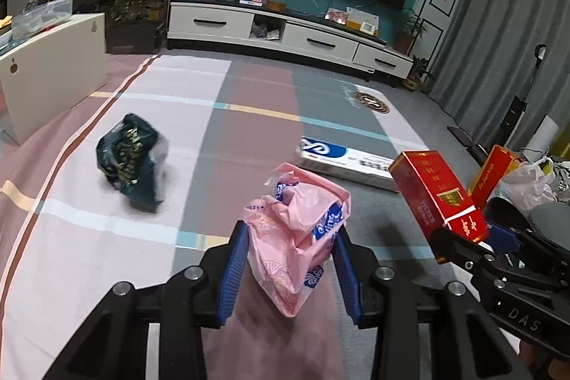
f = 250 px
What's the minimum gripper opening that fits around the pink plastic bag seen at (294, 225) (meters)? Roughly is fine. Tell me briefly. About 0.05 m, judging by the image.
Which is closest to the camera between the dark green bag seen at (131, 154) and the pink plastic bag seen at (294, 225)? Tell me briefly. the pink plastic bag
